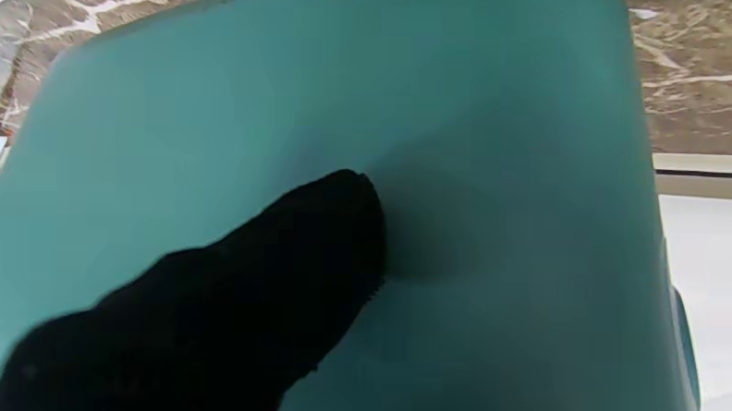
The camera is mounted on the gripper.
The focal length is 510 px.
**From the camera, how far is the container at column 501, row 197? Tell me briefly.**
Along the camera's viewing axis, the container at column 501, row 197 is 11.4 centimeters out.

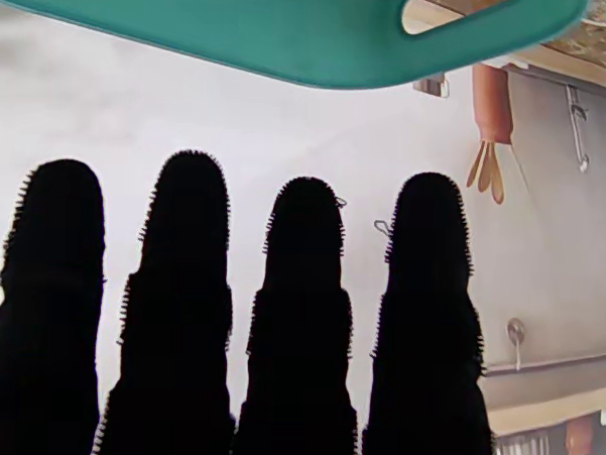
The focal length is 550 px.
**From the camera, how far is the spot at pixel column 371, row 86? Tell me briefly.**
Along the camera's viewing axis, the spot at pixel column 371, row 86 is 34.2 centimeters out.

